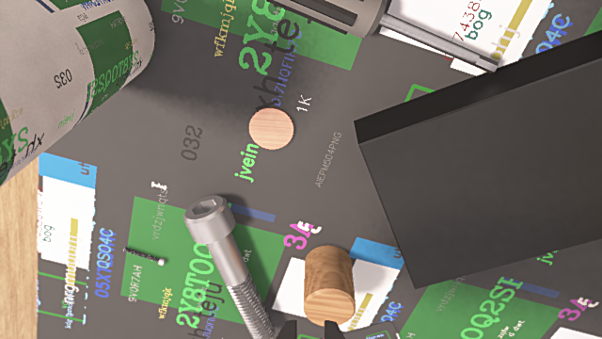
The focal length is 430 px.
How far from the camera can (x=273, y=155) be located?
0.230 meters

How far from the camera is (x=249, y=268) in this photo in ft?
0.884

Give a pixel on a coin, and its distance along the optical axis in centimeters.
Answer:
[271, 128], 22.0 centimeters

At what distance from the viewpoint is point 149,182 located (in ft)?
0.790

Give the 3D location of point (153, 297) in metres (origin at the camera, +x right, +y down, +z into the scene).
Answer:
(-0.097, 0.084, 0.284)

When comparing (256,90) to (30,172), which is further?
(30,172)

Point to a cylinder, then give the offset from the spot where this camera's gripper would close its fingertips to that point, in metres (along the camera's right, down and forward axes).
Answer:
[328,285], offset (0.011, 0.008, 0.080)

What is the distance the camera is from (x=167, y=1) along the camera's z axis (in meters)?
0.194

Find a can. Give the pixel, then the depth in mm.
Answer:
(63, 68), 125 mm

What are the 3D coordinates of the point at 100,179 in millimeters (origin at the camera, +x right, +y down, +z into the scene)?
(-112, 6, 241)

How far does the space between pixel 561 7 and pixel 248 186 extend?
0.566ft

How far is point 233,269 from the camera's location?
0.245 m

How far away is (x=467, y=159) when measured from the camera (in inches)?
7.71

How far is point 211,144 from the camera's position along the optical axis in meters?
0.228

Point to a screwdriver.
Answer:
(368, 19)

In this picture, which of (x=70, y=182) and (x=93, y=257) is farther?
(x=93, y=257)

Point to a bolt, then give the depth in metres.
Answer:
[229,261], 0.241 metres

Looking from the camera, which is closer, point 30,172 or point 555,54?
point 555,54

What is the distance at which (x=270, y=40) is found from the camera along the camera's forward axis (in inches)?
7.91

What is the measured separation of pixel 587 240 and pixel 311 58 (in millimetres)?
164

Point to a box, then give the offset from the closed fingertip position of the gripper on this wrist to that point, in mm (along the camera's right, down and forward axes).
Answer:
(493, 164), offset (84, -56, 49)

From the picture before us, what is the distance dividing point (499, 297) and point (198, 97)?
0.725ft

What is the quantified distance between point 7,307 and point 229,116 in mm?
1468
